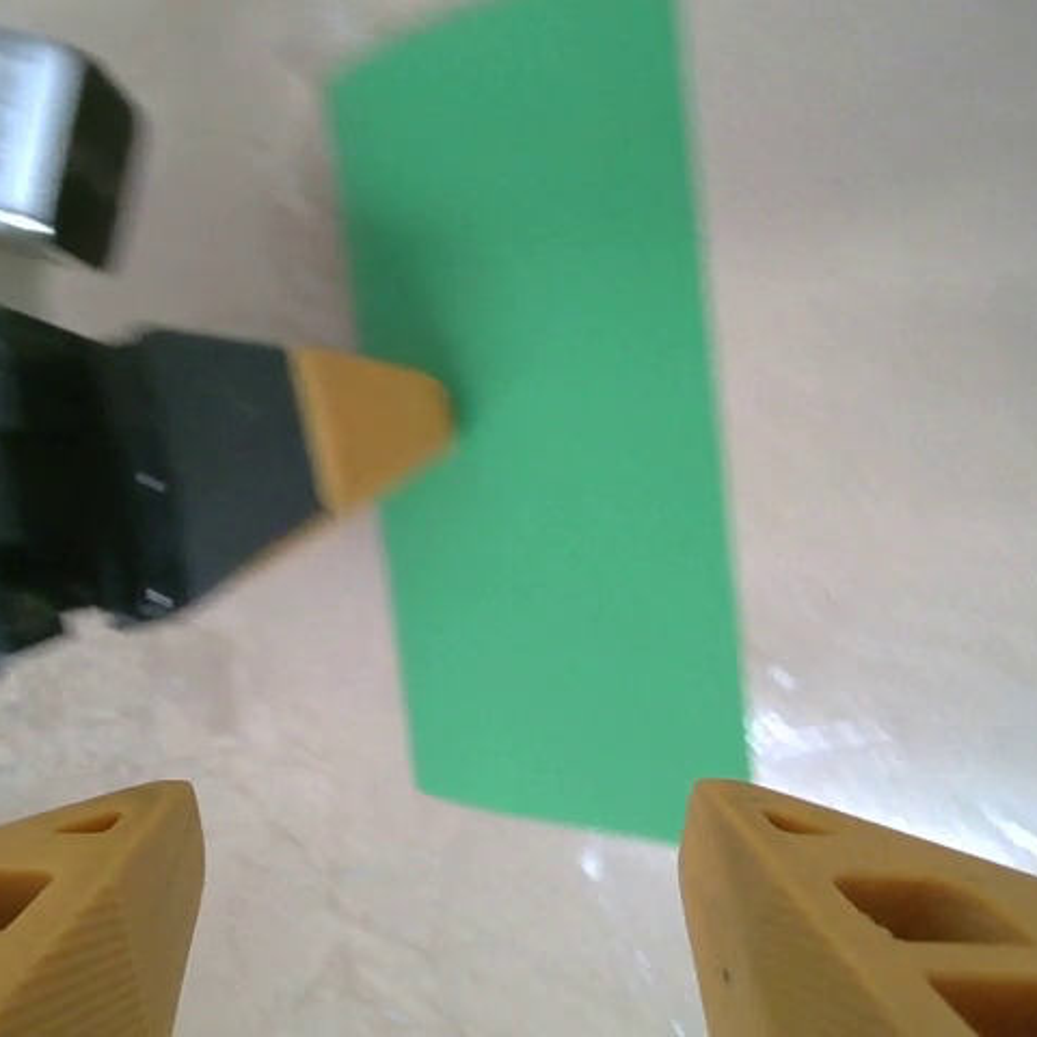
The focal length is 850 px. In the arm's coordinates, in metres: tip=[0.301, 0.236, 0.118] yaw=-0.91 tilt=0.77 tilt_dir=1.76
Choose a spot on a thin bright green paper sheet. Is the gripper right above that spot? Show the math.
Thin bright green paper sheet: pixel (517, 171)
Going straight down, the gripper lands at: (787, 622)
Gap right in the picture ≈ -0.066 m
Gap up in the picture ≈ 0.097 m
Picture right, in the arm's axes = (cos(yaw), sin(yaw)) = (cos(-0.91), sin(-0.91)) = (0.614, -0.790)
Picture up, in the arm's axes = (-sin(yaw), cos(yaw)) = (0.790, 0.614)
Move = gap right · picture right + gap up · picture up = -0.066 · (0.614, -0.790) + 0.097 · (0.790, 0.614) = (0.036, 0.112) m
Target = tip + move = (0.301, 0.236) + (0.036, 0.112) = (0.337, 0.348) m
Length of the move = √(0.036² + 0.112²) = 0.118 m
Lined up (within 0.02 m)? 0.118 ≥ 0.02, so no
